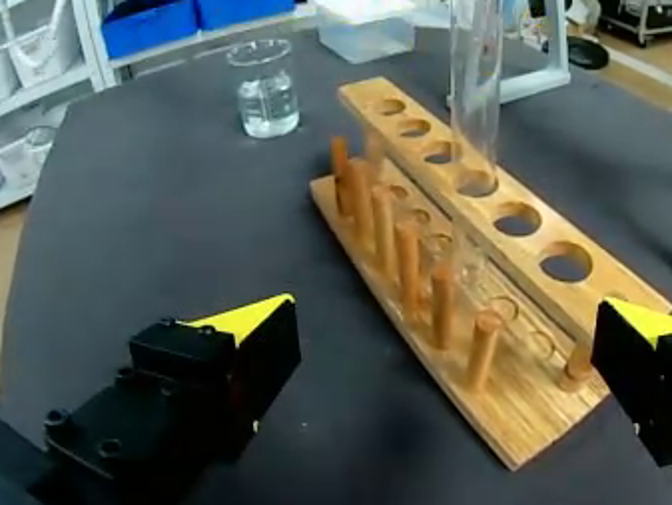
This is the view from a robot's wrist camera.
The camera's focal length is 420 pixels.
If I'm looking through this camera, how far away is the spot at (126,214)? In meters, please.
Around 0.353 m.
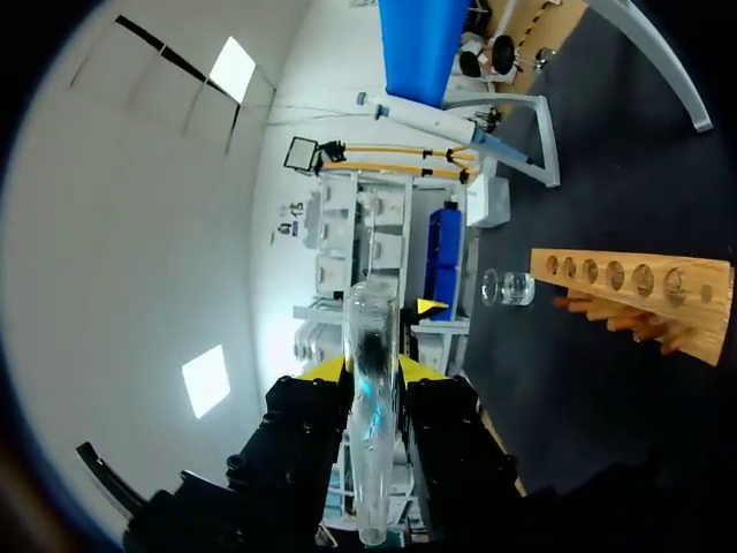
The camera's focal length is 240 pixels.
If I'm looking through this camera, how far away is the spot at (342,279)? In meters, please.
Around 1.890 m.
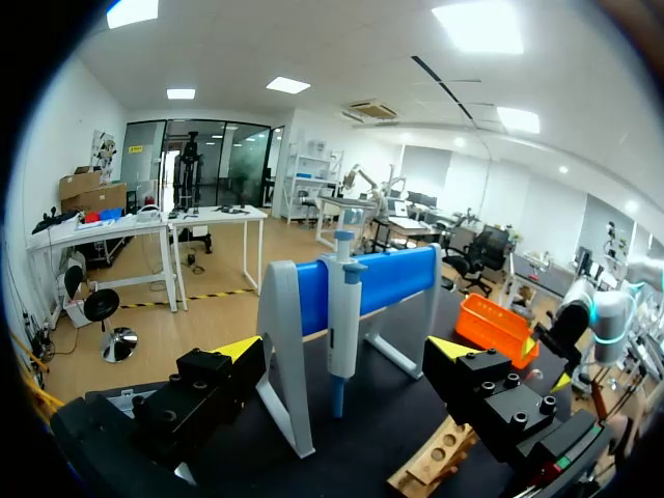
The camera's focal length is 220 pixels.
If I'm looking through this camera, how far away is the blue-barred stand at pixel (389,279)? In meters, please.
Around 0.274 m.
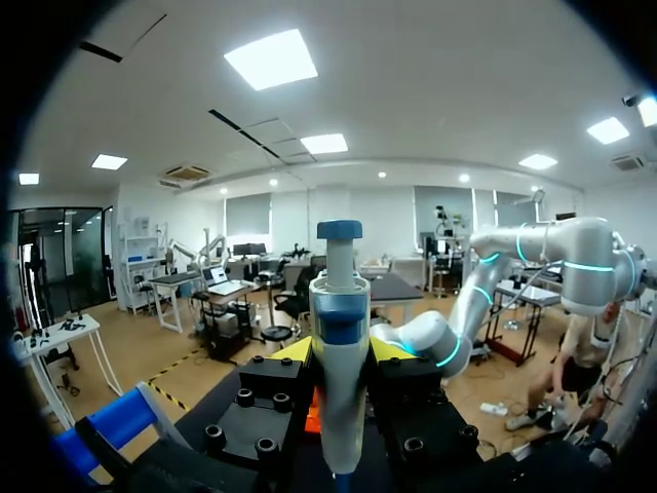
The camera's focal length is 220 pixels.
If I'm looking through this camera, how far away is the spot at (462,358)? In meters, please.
Around 0.406 m.
